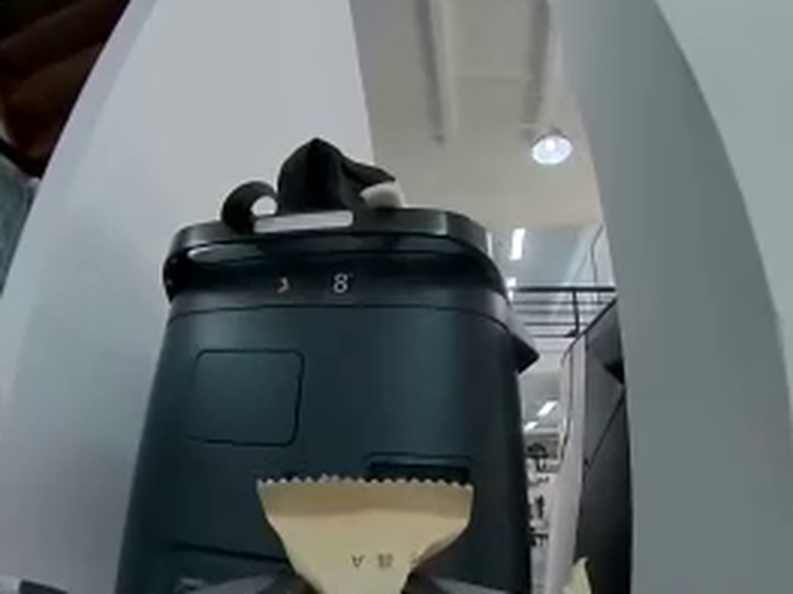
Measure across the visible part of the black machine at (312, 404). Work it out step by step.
Physical size ≈ 49.4 cm
Endpoints: (149, 410), (516, 398)
Size in the image = √((516 − 149)² + (410 − 398)²) = 367 px
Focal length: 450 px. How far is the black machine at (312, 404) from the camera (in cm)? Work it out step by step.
Distance from the camera = focal length × physical size ÷ size in the image = 450 × 49.4 ÷ 367 = 60.6 cm
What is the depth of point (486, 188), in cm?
620.4
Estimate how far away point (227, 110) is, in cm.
112.1
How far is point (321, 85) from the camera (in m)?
1.922
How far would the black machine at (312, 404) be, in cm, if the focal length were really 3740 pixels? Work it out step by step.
Distance from the camera = focal length × physical size ÷ size in the image = 3740 × 49.4 ÷ 367 = 503.4 cm
